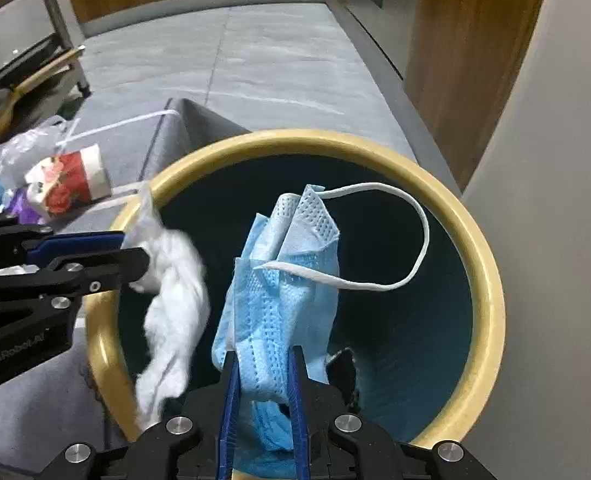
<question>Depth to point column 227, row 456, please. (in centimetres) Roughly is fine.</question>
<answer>It's 6 centimetres away.</answer>
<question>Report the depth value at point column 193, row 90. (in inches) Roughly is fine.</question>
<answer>It's 31 inches away.</answer>
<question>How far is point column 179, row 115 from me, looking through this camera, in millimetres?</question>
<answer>It's about 342 millimetres away.</answer>
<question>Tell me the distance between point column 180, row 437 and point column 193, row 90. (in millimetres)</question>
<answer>Around 893 millimetres, point to point.</answer>
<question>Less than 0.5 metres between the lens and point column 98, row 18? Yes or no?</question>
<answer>No.</answer>
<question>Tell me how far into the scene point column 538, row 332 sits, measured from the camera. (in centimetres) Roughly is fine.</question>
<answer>About 17 centimetres.</answer>
